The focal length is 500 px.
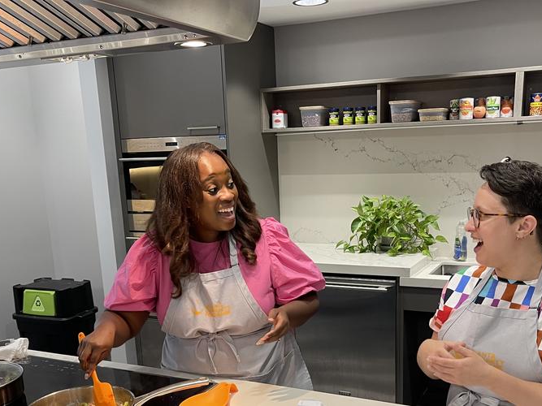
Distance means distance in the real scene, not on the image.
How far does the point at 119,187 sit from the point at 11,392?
2.05m

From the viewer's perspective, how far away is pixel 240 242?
164 centimetres

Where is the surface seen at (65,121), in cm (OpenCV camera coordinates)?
(-152, -60, 374)

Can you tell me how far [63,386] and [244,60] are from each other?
2143mm

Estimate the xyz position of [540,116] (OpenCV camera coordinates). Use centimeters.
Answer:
(142, -46, 256)

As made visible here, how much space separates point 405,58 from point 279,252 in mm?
1901

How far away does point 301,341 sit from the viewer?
9.35 feet

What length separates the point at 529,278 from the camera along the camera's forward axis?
4.20 ft

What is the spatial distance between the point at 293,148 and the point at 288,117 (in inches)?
8.4

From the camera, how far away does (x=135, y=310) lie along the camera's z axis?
1.56 metres

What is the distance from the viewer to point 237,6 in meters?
0.88

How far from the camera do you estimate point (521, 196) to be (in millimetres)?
1261

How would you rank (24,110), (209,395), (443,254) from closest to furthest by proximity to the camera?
(209,395) < (443,254) < (24,110)

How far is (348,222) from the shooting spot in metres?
3.35

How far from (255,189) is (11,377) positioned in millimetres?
2026

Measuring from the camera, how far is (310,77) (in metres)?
3.27

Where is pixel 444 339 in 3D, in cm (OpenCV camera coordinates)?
(49, 38, 138)

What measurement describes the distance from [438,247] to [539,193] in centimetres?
190

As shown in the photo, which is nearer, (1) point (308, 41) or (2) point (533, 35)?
(2) point (533, 35)

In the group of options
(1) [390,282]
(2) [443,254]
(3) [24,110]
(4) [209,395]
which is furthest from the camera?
(3) [24,110]

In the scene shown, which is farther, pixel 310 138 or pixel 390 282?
pixel 310 138

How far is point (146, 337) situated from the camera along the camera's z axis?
126 inches

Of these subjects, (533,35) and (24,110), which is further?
(24,110)
